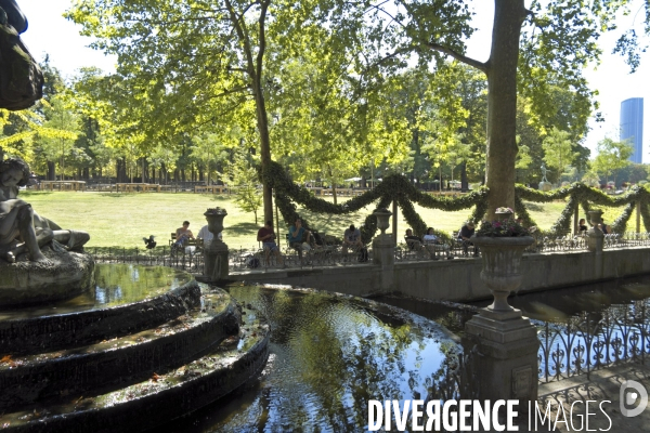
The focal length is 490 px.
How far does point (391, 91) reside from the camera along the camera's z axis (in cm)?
1844

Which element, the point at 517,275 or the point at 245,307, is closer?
the point at 517,275

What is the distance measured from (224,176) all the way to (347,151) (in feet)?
50.3

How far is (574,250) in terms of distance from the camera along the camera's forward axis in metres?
19.1

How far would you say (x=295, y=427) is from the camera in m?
4.89

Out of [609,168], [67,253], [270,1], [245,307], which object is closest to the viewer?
[67,253]

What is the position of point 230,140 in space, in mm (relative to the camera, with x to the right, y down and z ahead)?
(-4320, -3481, 22188)

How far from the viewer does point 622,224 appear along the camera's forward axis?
2534 cm

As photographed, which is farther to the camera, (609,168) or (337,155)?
(609,168)

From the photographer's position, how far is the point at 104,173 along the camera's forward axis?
7312cm

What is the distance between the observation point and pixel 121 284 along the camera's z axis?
7.22 m

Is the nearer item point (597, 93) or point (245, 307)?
point (245, 307)

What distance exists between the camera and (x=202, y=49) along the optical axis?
688 inches

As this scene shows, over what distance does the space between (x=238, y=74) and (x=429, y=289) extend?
1220 cm

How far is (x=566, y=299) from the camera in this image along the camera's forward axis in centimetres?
1669

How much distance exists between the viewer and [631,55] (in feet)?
58.9

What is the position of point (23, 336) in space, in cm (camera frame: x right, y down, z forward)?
(-320, 127, 516)

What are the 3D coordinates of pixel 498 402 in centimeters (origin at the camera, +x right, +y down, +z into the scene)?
(191, 204, 535)

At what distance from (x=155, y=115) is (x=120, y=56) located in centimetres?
221

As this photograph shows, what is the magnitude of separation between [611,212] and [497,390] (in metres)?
26.9

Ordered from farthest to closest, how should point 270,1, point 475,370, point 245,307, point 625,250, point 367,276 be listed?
point 625,250 > point 270,1 > point 367,276 > point 245,307 > point 475,370

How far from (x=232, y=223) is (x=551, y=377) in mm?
25016

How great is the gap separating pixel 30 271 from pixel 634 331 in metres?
8.27
